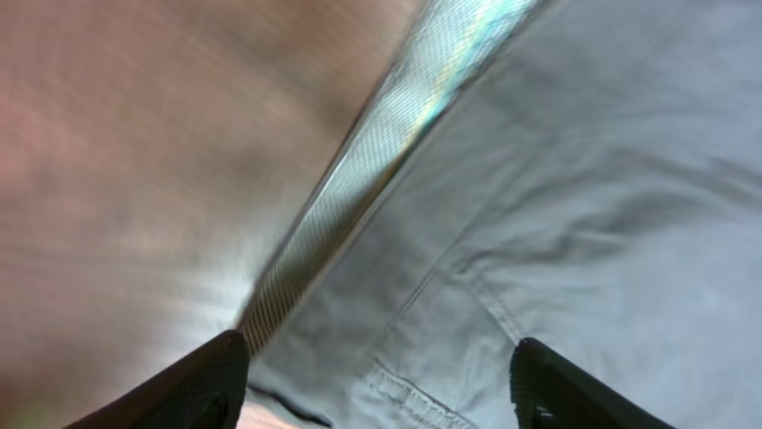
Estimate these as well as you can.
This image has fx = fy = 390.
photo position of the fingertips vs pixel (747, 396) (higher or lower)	higher
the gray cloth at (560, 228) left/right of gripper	right
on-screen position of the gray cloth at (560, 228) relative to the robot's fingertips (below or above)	above
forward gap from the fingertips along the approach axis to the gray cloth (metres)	0.072
